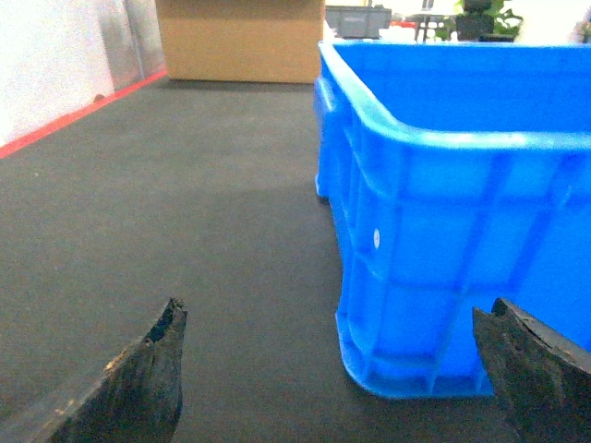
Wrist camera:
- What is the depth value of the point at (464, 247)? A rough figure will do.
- Around 17 centimeters.
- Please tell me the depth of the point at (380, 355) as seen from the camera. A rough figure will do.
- Approximately 22 centimeters.
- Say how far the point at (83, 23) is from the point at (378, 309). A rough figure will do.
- Close to 106 centimeters.
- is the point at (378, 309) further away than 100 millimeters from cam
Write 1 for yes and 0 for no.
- 1
